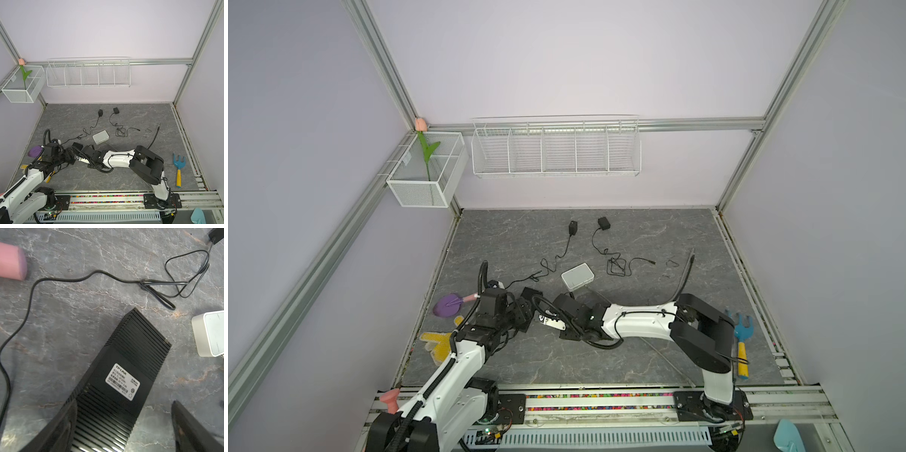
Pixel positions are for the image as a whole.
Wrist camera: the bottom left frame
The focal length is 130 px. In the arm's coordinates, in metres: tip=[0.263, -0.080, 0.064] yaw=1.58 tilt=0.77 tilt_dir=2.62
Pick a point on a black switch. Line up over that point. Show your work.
Black switch: at (114, 348)
Where the gripper would land: (106, 401)
Error right in the image ≈ 0.006 m
Error up in the image ≈ 0.047 m
Image right, in the arm's axes = (cos(yaw), sin(yaw)) = (cos(1.58), sin(1.58)) = (-0.009, 1.000)
Image up, in the arm's axes = (-sin(yaw), cos(yaw)) = (-1.000, -0.009)
Move = error right * image right + error up * image up = 0.006 * (-0.009, 1.000) + 0.047 * (-1.000, -0.009) = (-0.047, 0.006) m
Target = tip + move = (0.263, -0.080) + (-0.047, 0.006) = (0.216, -0.074) m
Distance to move = sqrt((-0.047)^2 + 0.006^2) = 0.047 m
Lined up before moving (within 0.02 m)? 0.047 >= 0.02, so no
